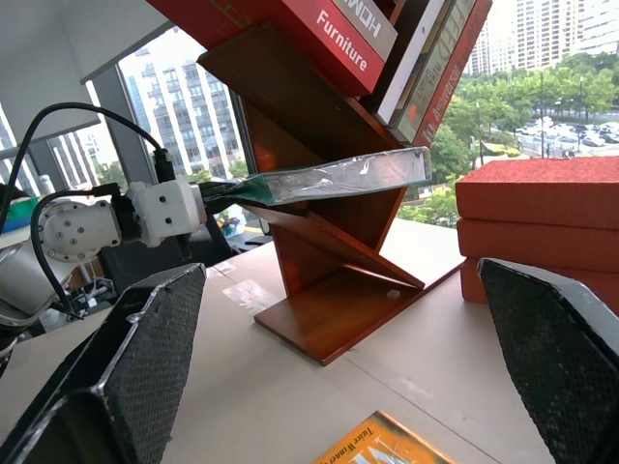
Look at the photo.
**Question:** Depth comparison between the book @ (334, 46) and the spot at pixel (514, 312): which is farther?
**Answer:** The book @ (334, 46).

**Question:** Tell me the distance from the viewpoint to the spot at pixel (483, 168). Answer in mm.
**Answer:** 454 mm.

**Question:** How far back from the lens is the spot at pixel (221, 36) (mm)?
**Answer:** 360 mm.

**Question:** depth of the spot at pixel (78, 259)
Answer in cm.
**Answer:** 35.9 cm.

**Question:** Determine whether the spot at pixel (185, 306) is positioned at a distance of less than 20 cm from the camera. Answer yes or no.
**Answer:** Yes.

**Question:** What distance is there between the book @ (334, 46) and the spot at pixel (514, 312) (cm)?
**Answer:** 28.5 cm.

